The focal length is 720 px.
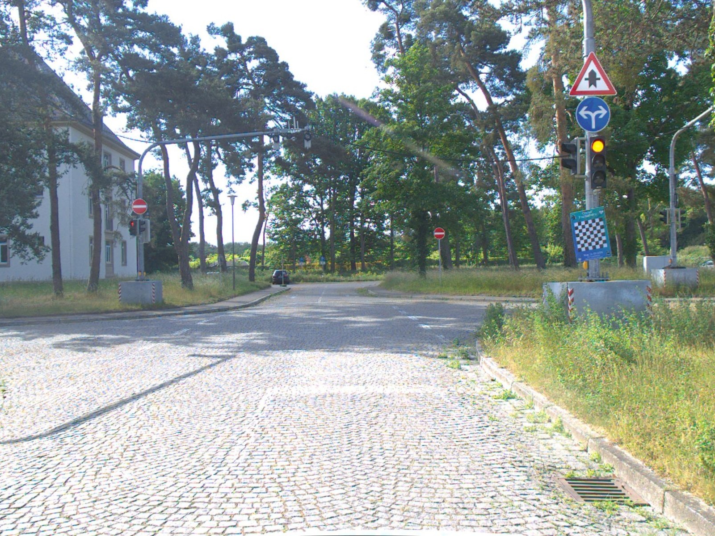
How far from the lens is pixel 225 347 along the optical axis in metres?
14.3

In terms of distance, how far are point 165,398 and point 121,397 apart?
626mm

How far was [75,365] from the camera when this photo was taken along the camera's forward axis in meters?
13.0

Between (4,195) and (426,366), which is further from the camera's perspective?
(4,195)

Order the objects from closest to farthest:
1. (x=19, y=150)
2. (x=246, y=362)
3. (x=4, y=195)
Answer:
1. (x=246, y=362)
2. (x=4, y=195)
3. (x=19, y=150)

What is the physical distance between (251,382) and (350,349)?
380cm

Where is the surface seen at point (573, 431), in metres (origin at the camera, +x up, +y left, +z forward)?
(-1.49, -2.06, 6.92)

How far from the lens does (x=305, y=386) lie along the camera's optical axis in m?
9.42

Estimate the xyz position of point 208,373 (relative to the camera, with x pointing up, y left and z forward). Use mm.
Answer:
(-1492, 2216, 10726)

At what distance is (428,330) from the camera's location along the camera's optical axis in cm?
1689

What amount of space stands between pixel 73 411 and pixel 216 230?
57.3 meters

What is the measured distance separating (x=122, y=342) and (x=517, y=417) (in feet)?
36.3

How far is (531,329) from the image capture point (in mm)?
10737

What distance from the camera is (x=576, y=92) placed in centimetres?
1258

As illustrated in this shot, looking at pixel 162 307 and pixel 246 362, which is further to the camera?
pixel 162 307

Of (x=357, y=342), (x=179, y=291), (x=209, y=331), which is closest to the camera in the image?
(x=357, y=342)

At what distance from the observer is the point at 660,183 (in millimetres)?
43056

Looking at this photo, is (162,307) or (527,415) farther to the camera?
(162,307)

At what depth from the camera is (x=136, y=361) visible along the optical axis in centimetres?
1276

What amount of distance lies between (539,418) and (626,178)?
122 feet

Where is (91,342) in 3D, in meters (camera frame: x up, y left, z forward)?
(-1.63, 6.06, 16.46)

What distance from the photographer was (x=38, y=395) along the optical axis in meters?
10.3

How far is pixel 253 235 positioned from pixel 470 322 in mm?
41740
